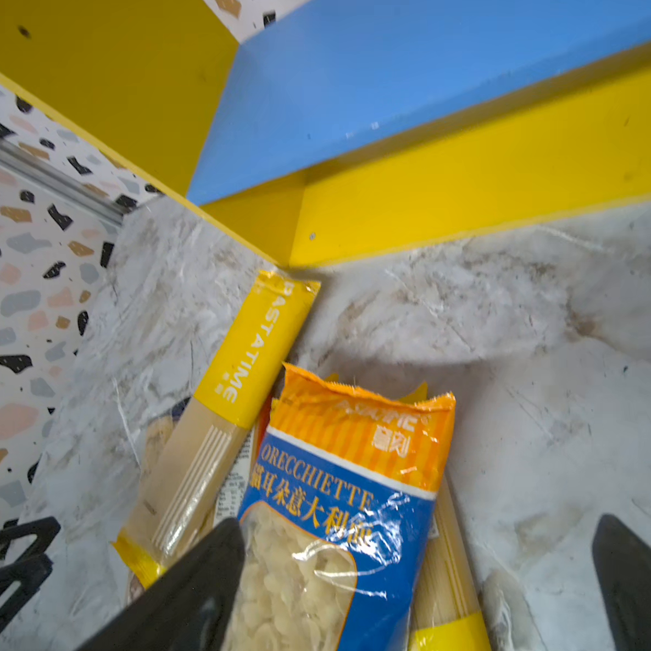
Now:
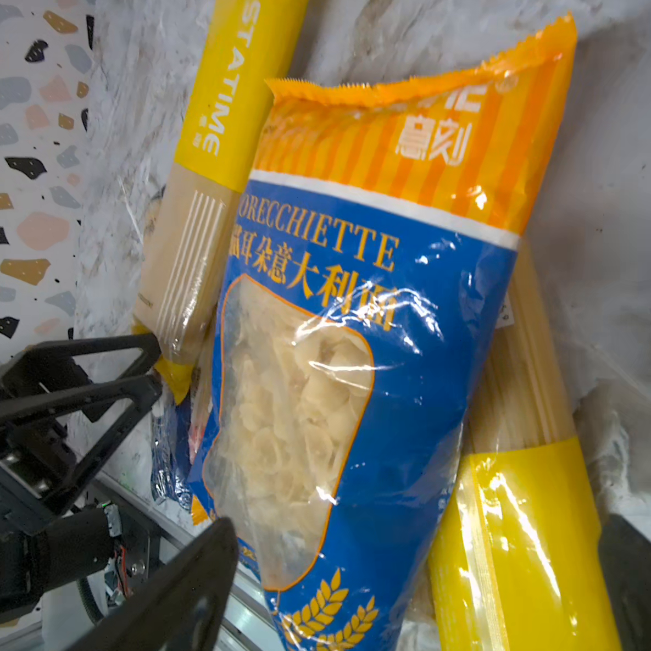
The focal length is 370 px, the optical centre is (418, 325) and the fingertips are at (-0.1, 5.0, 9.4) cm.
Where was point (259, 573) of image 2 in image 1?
out of view
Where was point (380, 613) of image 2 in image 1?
out of view
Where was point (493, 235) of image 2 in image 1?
[422, 494]
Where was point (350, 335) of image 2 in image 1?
[342, 553]
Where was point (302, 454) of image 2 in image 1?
[298, 643]
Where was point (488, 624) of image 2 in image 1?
out of view
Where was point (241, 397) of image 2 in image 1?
[244, 597]
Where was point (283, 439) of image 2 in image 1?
[281, 632]
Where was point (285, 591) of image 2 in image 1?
out of view
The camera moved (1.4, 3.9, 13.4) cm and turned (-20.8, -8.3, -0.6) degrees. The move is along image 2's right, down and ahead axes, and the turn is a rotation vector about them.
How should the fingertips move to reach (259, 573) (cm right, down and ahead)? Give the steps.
Match in image 1: out of view, so can't triangulate
Estimated depth: about 18.0 cm
Right of the camera: about -7.7 cm
Down from the camera: about 11.3 cm
From the fingertips = (right, down, depth) - fingertips = (-7.7, 11.3, 18.0) - (-0.1, 5.0, 9.4) = (-7.6, 6.3, 8.6) cm
Between the fingers? no
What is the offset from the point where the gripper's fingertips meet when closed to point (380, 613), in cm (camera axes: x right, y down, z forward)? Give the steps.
Match in image 1: out of view, so can't triangulate
Estimated depth: about 15.0 cm
Right of the camera: about -1.5 cm
Down from the camera: about 10.9 cm
From the fingertips = (right, down, depth) - fingertips = (-1.5, 10.9, 15.0) - (-0.1, 5.0, 9.4) = (-1.4, 5.9, 5.6) cm
Between the fingers? no
